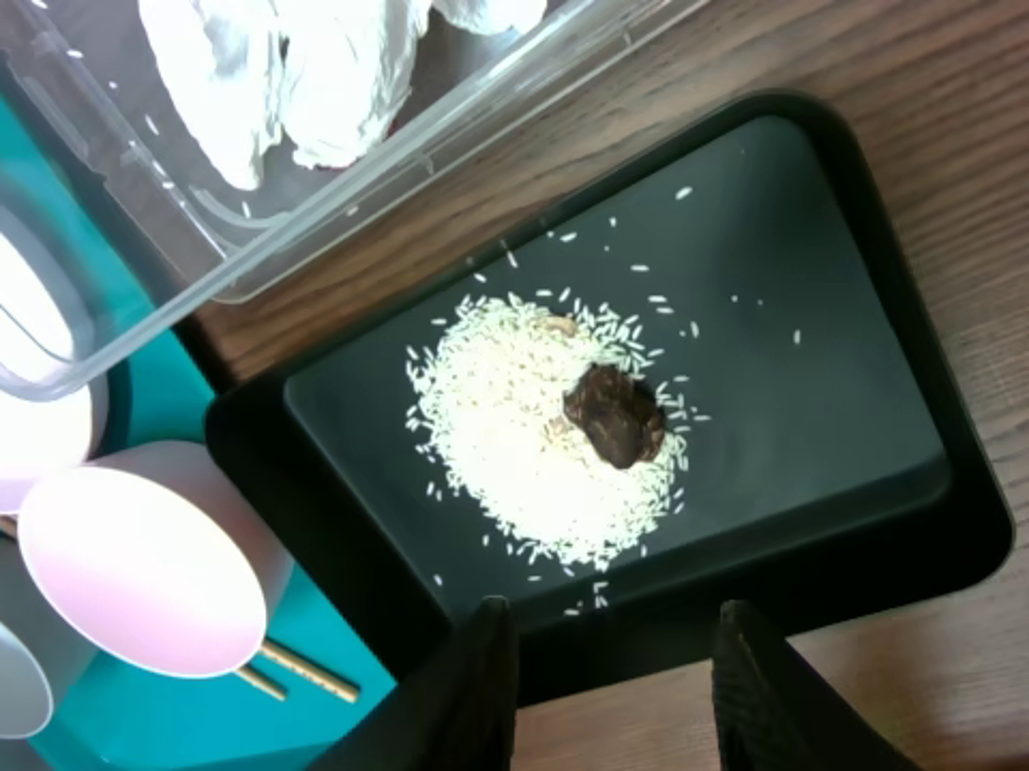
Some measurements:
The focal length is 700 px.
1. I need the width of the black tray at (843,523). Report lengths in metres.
0.193 metres.
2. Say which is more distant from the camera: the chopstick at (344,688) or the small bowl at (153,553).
The chopstick.
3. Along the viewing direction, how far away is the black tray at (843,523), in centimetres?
28.9 centimetres.
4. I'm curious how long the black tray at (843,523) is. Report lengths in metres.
0.274 metres.
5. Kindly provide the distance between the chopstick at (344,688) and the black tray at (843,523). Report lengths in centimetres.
28.8 centimetres.
